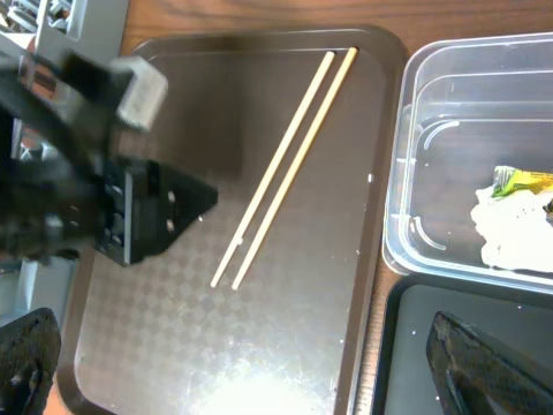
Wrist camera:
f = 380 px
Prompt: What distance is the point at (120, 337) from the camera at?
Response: 36 cm

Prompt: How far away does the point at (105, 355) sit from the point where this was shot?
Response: 37 cm

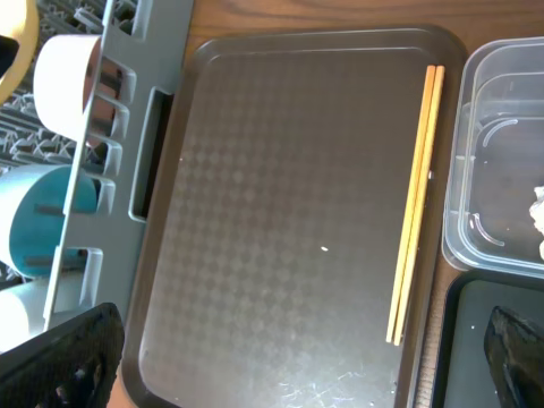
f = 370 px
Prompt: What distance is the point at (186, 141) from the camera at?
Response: 42 cm

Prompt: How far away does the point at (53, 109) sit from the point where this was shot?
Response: 36 cm

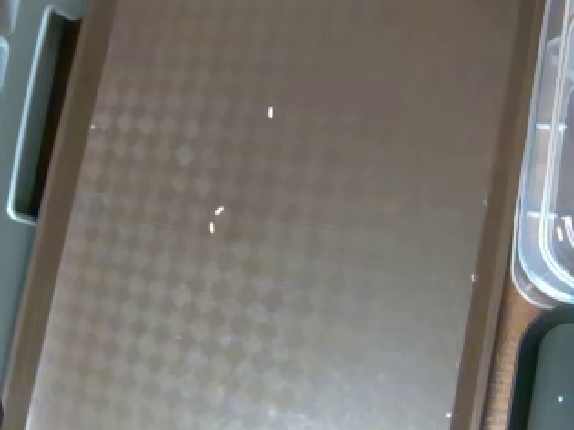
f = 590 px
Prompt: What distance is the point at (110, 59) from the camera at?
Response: 41 cm

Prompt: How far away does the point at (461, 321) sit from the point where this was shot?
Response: 30 cm

